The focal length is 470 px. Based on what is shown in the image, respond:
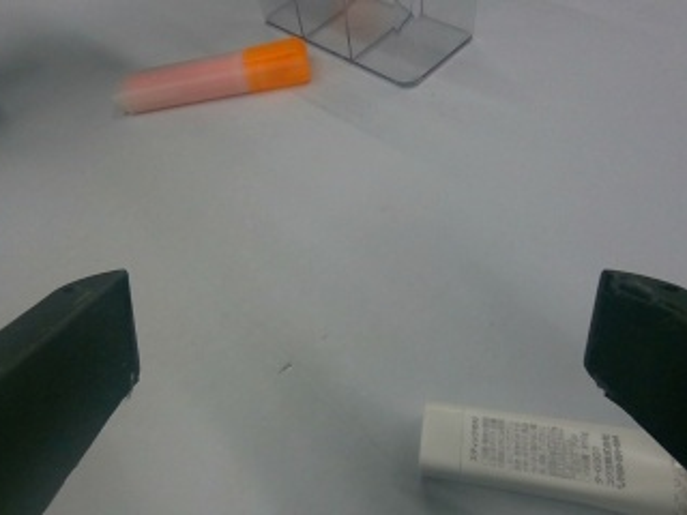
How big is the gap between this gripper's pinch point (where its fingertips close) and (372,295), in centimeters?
7.5

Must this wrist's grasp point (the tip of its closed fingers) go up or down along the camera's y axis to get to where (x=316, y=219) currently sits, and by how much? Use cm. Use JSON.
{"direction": "up", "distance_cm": 2.3}

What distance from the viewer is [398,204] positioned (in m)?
0.209

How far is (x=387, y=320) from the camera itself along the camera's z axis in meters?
0.179

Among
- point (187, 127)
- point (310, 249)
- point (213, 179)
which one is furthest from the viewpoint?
point (187, 127)

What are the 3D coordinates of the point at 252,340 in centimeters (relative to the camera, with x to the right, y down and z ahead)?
(-3.6, 3.2, 18.2)

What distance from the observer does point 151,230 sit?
22.0 centimetres

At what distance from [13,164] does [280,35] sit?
179 mm

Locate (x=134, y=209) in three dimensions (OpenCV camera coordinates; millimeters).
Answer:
(-106, -24, 230)

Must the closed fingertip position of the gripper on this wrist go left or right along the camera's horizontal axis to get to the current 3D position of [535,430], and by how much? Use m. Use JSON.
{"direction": "right", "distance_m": 0.050}

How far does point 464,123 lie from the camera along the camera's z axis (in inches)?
9.08

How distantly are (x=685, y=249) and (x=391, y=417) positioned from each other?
0.416 ft

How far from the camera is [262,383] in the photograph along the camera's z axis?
17.2cm

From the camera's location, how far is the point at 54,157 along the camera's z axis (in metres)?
0.260

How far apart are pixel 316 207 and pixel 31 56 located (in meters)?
0.273

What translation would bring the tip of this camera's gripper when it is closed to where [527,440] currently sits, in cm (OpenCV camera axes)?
(4.8, 4.4, 1.8)

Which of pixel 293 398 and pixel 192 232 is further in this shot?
pixel 192 232

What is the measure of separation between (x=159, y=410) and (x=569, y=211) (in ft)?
0.591

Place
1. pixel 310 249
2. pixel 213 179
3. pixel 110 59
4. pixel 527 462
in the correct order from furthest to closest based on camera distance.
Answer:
pixel 110 59, pixel 213 179, pixel 310 249, pixel 527 462

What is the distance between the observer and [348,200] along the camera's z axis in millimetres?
214

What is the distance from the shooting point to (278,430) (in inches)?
6.38

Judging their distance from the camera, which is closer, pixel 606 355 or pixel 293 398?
pixel 606 355

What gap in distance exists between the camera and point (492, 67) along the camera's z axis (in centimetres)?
25.1

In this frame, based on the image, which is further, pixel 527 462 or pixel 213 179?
pixel 213 179

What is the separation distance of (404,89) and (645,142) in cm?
11.4

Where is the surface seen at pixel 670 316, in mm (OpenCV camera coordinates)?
(49, 9, 72)

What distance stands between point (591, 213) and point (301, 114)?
14.8cm
